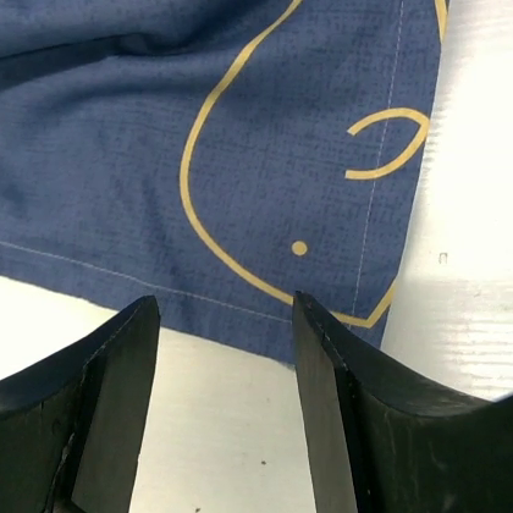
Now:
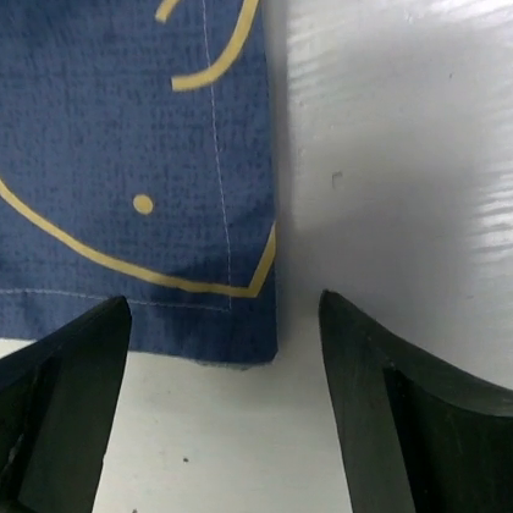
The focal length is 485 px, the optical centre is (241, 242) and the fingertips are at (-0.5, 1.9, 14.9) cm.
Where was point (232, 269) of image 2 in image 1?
[356, 305]
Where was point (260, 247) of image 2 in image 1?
[382, 292]
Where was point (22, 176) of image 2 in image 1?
[210, 211]
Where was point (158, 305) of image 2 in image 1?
[289, 323]
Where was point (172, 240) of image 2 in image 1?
[314, 277]
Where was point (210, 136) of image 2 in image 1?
[365, 211]
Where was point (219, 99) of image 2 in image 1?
[378, 189]
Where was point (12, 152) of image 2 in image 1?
[208, 193]
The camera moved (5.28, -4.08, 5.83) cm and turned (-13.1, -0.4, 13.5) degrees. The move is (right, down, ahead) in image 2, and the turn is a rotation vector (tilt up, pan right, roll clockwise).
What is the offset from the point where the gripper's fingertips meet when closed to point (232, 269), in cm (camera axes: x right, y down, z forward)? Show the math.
Match in image 1: (356, 305)
Lens distortion: small
Corrected for the turn = (356, 305) rotated by (13.1, 0.4, -13.5) degrees = (358, 165)
Disparity in x = 358 - 232 = 126 px
Pixels from centre = 358 - 241 = 117 px
Depth = (focal length * move right - pixels from centre * move ahead) / disparity = (485 * 5.28 - 117 * 5.83) / 126 = (2560.8 - 682.11) / 126 = 1878.69 / 126 = 14.9 cm
Right of the camera = (x - centre x) * depth / focal length = (232 - 241) * 14.9 / 485 = -0.3 cm
Down from the camera = (y - centre y) * depth / focal length = (269 - 242) * 14.9 / 485 = 0.8 cm
Offset = (right, down, depth) - fingertips = (-0.3, 0.8, 14.9) - (-0.5, 1.9, 14.9) = (0.2, -1.1, 0.0) cm
Between the fingers? maybe
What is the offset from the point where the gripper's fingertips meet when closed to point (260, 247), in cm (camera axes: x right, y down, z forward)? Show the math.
Match in image 1: (382, 292)
Lens distortion: small
Corrected for the turn = (382, 292) rotated by (13.1, 0.4, -13.5) degrees = (382, 146)
Disparity in x = 382 - 260 = 122 px
Pixels from centre = 382 - 241 = 141 px
Depth = (focal length * move right - pixels from centre * move ahead) / disparity = (485 * 5.28 - 141 * 5.83) / 122 = (2560.8 - 822.03) / 122 = 1738.77 / 122 = 14.3 cm
Right of the camera = (x - centre x) * depth / focal length = (260 - 241) * 14.3 / 485 = 0.6 cm
Down from the camera = (y - centre y) * depth / focal length = (247 - 242) * 14.3 / 485 = 0.1 cm
Offset = (right, down, depth) - fingertips = (0.6, 0.1, 14.3) - (-0.5, 1.9, 14.9) = (1.1, -1.8, -0.6) cm
Between the fingers? maybe
